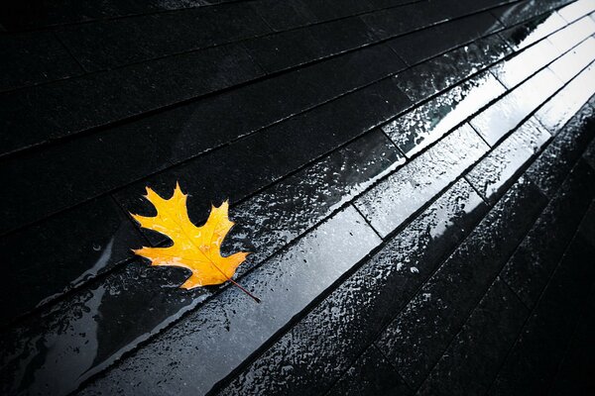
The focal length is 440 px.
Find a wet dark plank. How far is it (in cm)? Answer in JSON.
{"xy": [273, 150], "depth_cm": 57.6}
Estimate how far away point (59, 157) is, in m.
0.464
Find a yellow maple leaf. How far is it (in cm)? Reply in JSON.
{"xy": [190, 241], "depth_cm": 47.3}
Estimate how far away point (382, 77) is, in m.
0.748
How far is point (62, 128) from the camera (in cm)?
48.0
